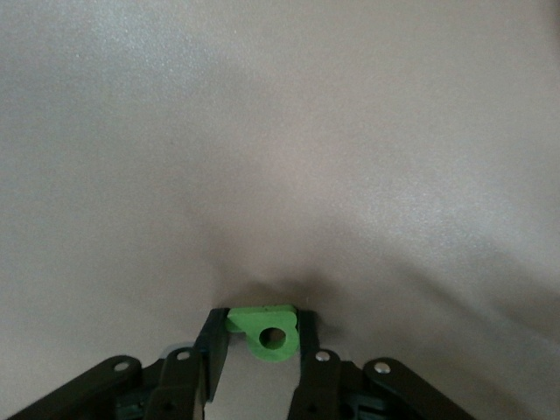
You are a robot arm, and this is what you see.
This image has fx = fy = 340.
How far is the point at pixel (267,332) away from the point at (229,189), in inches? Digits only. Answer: 2.6
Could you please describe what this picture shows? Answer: A black two-fingered gripper is holding a small green piece with a round hole in it, in front of a plain greyish surface.
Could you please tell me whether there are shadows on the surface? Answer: Yes, there are.
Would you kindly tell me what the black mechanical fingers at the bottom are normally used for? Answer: Grasping and moving objects.
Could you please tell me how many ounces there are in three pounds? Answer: There are 48 ounces in three pounds.
